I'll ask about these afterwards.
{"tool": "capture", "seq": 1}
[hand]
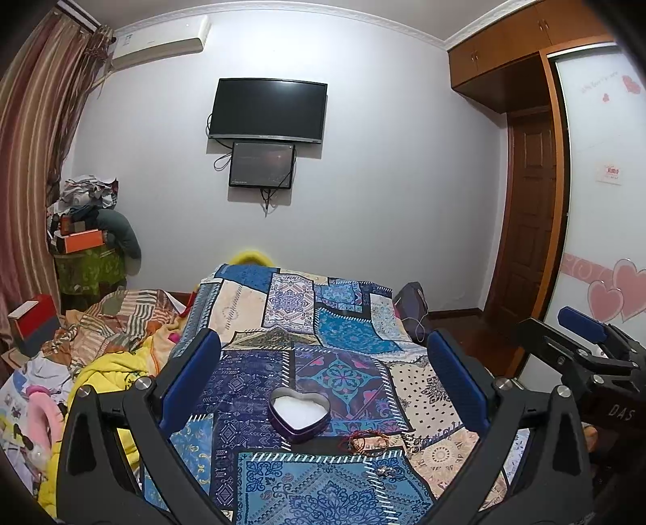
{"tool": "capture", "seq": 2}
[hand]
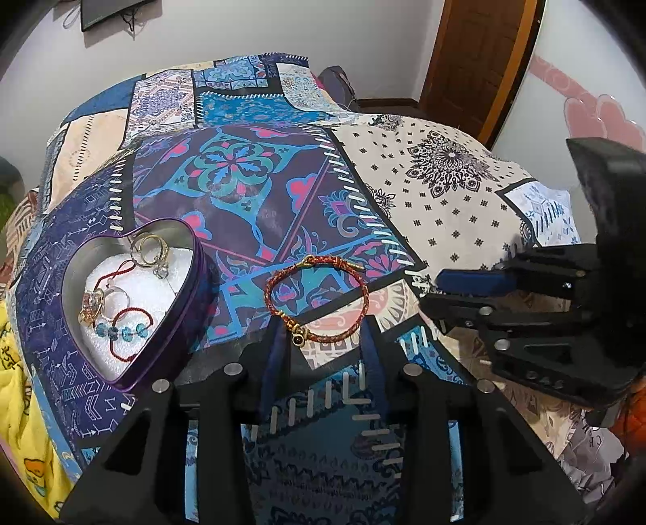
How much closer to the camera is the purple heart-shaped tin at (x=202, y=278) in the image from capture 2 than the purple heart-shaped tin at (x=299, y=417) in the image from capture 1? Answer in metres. 0.21 metres
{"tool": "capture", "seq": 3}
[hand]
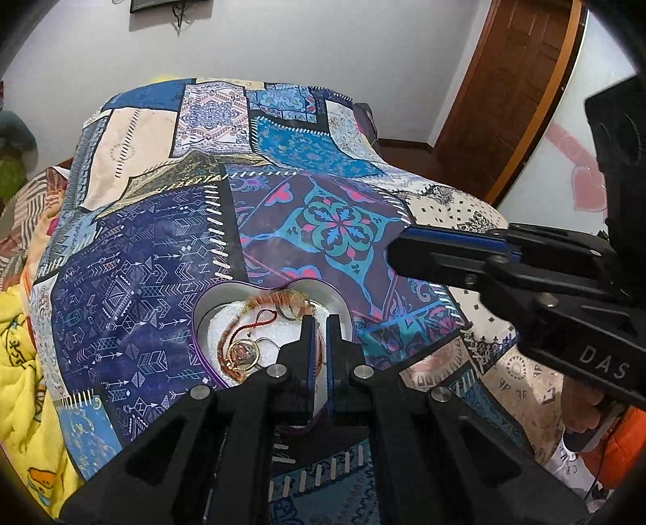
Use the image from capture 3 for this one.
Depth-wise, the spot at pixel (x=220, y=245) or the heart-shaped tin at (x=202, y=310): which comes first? the heart-shaped tin at (x=202, y=310)
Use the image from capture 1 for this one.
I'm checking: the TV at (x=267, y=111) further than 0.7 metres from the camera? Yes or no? yes
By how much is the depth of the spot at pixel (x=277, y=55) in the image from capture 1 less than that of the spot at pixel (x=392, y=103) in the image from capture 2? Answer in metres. 0.45 metres
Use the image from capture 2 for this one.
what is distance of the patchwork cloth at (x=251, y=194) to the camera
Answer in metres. 0.18 metres
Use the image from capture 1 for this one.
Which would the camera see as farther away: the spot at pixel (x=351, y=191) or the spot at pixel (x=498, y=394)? the spot at pixel (x=351, y=191)
